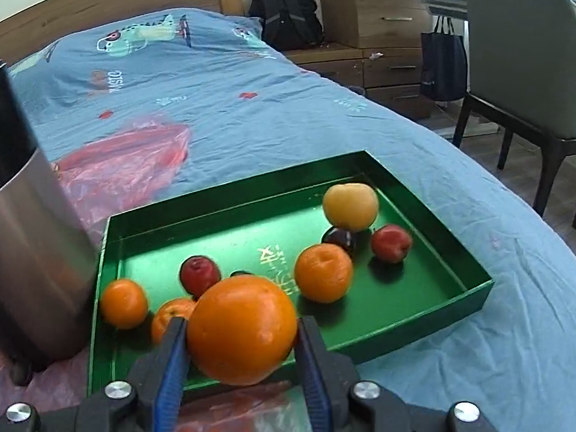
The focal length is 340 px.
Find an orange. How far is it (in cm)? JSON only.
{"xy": [243, 324], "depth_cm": 10.2}
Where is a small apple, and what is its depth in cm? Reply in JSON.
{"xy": [391, 241], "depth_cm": 26.1}
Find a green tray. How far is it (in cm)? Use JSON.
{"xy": [255, 226], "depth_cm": 34.7}
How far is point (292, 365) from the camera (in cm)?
19.5
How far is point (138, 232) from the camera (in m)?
0.369
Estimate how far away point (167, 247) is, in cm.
34.5
